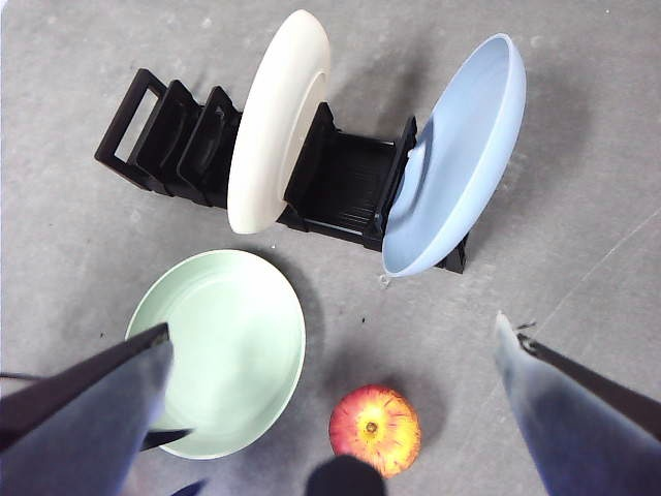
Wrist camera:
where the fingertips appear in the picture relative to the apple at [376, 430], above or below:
above
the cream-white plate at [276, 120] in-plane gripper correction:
left 4.4 cm; up 3.6 cm
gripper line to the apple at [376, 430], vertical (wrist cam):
down 18.7 cm
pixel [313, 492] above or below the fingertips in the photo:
below
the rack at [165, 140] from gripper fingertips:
43.5 cm
